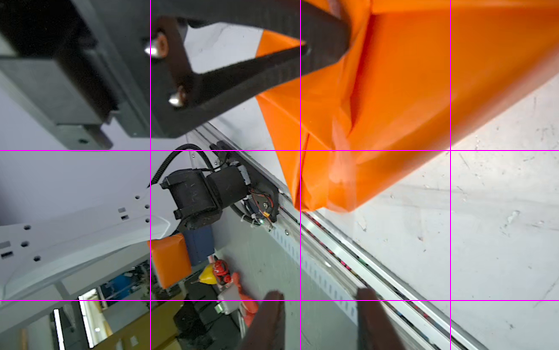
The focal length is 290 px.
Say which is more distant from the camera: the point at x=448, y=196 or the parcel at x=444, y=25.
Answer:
The point at x=448, y=196.
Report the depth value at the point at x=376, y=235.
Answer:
About 31.5 centimeters.
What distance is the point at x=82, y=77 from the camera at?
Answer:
About 9.0 centimeters.
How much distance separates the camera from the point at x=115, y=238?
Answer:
About 38.8 centimeters.
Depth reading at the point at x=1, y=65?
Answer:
About 8.2 centimeters.
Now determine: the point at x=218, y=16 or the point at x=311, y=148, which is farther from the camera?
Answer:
The point at x=311, y=148.
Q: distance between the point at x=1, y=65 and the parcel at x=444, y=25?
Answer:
About 11.5 centimeters.
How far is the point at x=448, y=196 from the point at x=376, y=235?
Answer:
About 10.5 centimeters.
